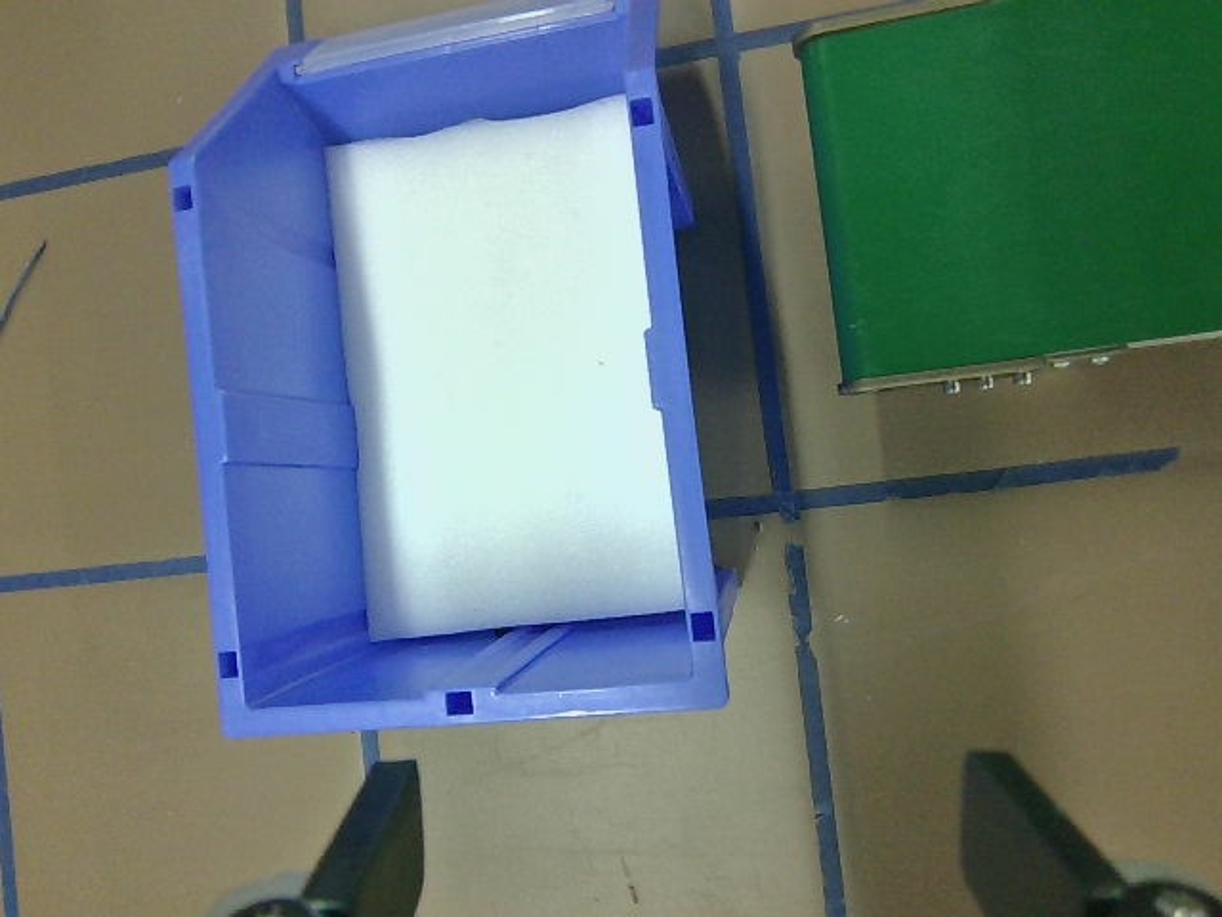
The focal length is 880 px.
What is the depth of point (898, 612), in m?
0.44
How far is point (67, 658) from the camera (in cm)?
52.6
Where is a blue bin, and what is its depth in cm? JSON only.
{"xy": [298, 660], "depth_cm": 38.9}
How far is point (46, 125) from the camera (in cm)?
53.5
